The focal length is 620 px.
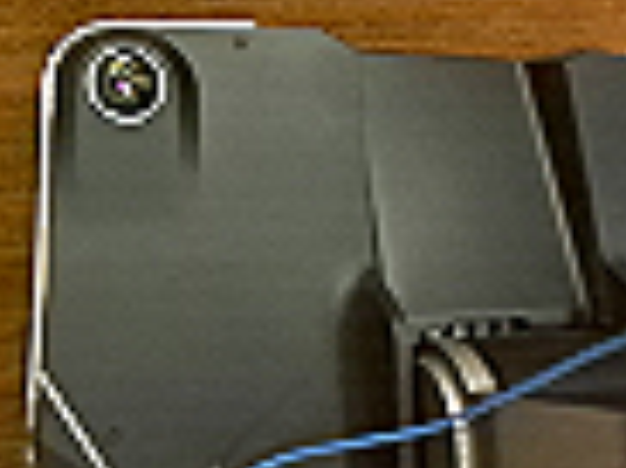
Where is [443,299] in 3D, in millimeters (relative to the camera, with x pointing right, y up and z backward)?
(99, -50, -474)

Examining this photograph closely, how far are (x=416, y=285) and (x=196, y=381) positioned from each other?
7.00 inches

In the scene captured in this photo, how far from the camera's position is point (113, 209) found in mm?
409

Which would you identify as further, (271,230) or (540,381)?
(271,230)

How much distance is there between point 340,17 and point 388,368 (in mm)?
318

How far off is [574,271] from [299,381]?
0.261 m

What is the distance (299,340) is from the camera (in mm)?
413

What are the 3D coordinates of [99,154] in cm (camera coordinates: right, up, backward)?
(-14.2, 5.3, -41.4)

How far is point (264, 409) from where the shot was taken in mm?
397

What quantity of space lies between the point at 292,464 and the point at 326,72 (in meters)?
0.277

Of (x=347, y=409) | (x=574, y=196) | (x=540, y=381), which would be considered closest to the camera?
(x=540, y=381)

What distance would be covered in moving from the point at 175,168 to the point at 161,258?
63 millimetres

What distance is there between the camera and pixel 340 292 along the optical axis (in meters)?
0.427

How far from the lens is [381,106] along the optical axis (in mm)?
511

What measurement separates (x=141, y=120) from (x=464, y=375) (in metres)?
0.263

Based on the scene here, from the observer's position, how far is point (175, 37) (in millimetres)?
443

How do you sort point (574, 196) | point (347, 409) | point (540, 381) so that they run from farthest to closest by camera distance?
1. point (574, 196)
2. point (347, 409)
3. point (540, 381)

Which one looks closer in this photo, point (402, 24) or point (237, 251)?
point (237, 251)

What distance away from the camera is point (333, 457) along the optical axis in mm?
391

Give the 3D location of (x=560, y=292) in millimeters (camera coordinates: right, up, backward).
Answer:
(203, -48, -514)

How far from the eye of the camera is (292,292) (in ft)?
1.381

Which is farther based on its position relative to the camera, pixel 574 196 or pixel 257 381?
pixel 574 196

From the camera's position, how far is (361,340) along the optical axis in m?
0.420
